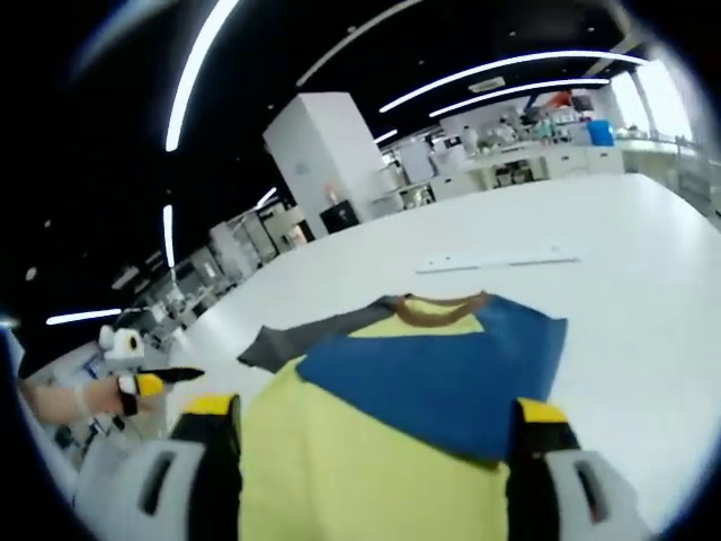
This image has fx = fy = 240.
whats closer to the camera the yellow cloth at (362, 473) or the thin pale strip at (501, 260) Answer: That would be the yellow cloth.
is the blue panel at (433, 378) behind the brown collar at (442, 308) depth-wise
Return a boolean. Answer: False
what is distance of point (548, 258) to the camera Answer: Close to 28.3 centimetres.
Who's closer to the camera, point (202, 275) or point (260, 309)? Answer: Closer: point (260, 309)
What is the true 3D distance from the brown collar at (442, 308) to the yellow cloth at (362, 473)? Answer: I'd say 22.0 centimetres.
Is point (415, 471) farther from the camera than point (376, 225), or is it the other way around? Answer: Point (376, 225), by depth.
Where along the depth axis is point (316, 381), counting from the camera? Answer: Approximately 26.5 centimetres.
